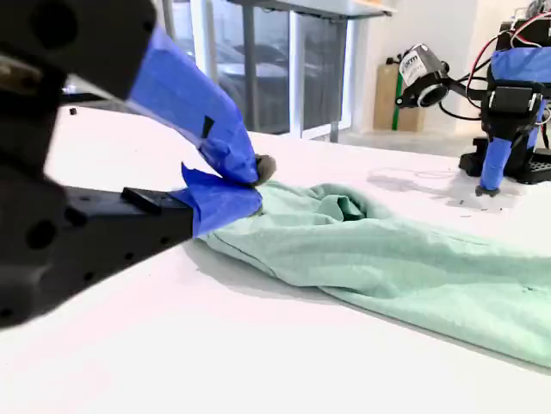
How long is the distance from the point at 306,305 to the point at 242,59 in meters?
2.829

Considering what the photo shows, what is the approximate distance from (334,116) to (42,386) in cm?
352.3

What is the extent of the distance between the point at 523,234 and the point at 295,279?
199 millimetres

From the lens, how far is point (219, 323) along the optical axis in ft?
0.637

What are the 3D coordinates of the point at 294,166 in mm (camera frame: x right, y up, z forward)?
(0, 52, 511)

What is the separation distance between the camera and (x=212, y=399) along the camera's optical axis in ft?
0.482

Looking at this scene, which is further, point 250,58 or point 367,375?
point 250,58

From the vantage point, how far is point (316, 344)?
17.7 centimetres

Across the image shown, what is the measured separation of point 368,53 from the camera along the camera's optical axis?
10.989 ft

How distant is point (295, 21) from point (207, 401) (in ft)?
10.499

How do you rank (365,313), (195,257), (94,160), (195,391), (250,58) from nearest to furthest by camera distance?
(195,391)
(365,313)
(195,257)
(94,160)
(250,58)

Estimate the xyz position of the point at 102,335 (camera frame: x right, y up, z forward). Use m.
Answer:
(-0.094, -0.073, 0.186)

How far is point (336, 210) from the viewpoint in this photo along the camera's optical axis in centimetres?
29.1

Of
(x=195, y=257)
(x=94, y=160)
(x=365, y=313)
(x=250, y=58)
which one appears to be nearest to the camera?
(x=365, y=313)

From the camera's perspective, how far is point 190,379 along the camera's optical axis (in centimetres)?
15.7

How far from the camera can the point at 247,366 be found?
16.4 centimetres

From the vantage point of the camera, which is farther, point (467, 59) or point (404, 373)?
point (467, 59)

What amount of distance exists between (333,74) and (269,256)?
341.5 centimetres

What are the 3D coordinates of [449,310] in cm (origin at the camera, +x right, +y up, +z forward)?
(7.8, -6.1, 18.9)

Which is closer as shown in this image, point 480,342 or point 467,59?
point 480,342

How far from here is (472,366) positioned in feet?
0.537

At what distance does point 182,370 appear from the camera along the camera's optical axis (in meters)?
0.163

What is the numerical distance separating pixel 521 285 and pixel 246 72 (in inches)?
112.53
